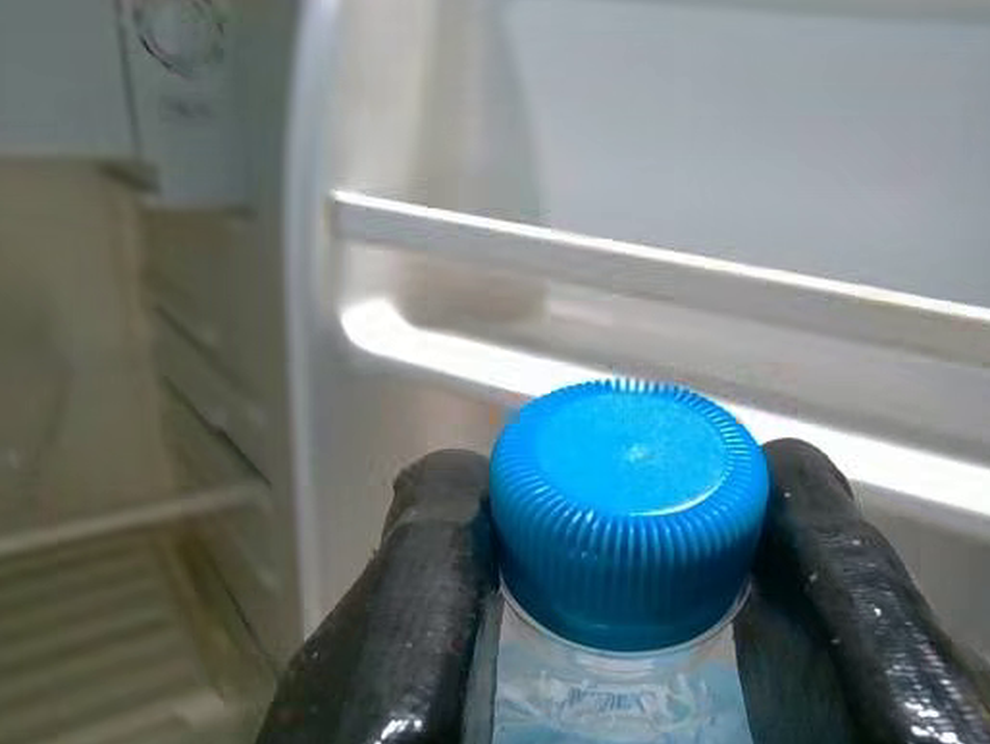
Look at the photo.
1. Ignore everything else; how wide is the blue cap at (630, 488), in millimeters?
28 millimeters
